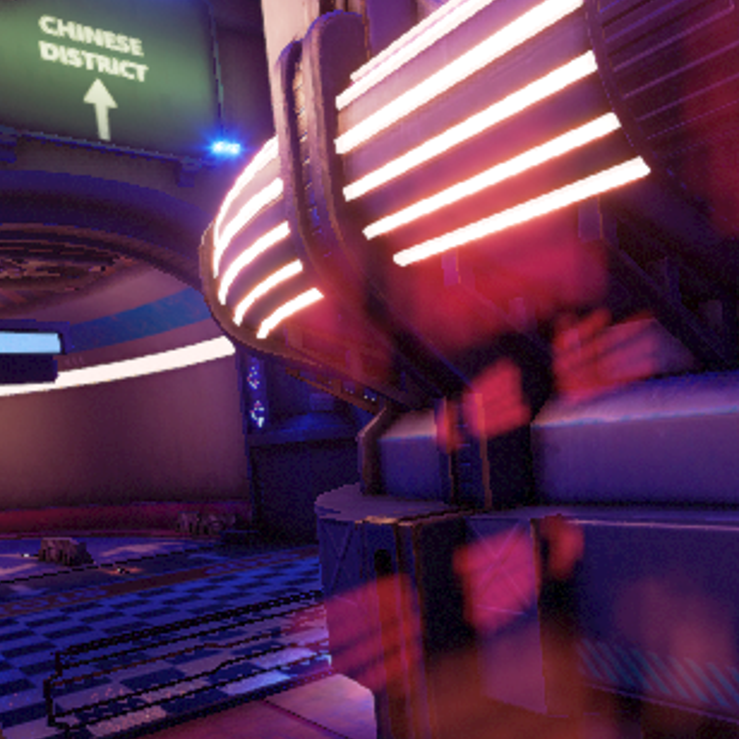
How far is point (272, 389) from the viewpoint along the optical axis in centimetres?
3096

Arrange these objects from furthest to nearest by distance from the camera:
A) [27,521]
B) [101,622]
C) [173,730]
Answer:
1. [27,521]
2. [101,622]
3. [173,730]

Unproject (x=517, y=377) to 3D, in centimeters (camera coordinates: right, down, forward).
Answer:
(65, 5, 330)

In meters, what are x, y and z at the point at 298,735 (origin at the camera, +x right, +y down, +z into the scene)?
(-0.80, 4.28, 8.67)

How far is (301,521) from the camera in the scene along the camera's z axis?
94.0 feet

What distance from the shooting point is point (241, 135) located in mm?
28867

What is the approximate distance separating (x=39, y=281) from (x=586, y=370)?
115 ft

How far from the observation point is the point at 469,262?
2863mm

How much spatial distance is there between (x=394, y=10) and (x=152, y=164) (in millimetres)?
25280

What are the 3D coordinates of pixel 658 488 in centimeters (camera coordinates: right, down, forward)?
(109, 45, 273)

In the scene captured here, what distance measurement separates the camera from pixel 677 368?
2.85 meters

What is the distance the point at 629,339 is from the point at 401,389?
1660 millimetres

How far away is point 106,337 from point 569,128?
41.1 metres

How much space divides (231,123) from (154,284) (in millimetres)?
8810

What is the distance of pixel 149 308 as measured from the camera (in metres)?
37.3

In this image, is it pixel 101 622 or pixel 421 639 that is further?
pixel 101 622

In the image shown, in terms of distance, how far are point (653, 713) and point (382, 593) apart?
4.18 ft

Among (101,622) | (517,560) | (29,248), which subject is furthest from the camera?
(29,248)

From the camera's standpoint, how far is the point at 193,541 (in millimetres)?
32829

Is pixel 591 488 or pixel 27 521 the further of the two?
pixel 27 521

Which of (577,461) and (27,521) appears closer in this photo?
(577,461)

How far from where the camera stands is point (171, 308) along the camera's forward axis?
36.5 metres

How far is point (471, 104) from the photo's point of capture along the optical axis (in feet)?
7.74
